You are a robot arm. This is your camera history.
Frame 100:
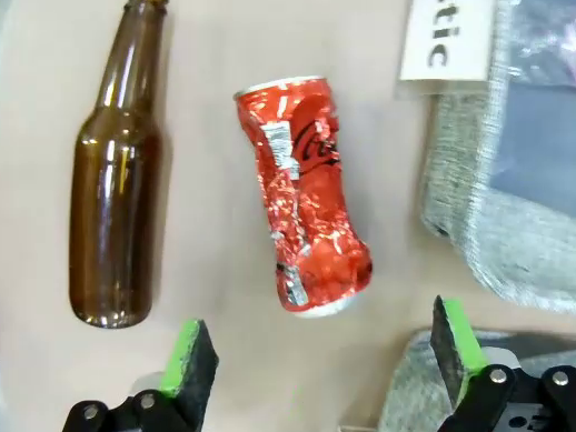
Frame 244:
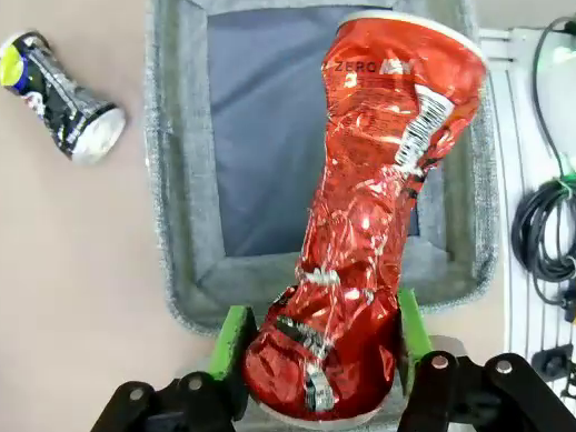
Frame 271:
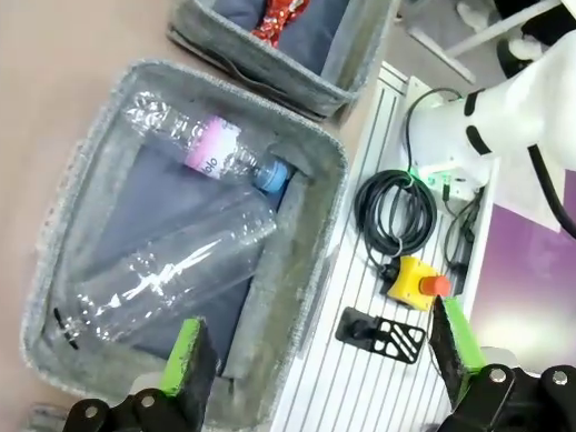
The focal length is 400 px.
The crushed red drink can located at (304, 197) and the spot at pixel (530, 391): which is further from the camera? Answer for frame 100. The crushed red drink can located at (304, 197)
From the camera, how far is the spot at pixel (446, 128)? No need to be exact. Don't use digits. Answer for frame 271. Sixty-three centimetres
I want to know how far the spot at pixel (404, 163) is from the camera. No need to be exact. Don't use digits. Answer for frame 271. Seventy-one centimetres
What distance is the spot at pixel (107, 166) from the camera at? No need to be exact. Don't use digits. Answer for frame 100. Twenty centimetres
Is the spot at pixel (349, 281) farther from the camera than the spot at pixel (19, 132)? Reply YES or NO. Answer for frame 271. YES
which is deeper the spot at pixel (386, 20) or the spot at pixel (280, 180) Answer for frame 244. The spot at pixel (280, 180)
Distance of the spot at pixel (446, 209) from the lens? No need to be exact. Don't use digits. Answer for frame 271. Seventy-four centimetres
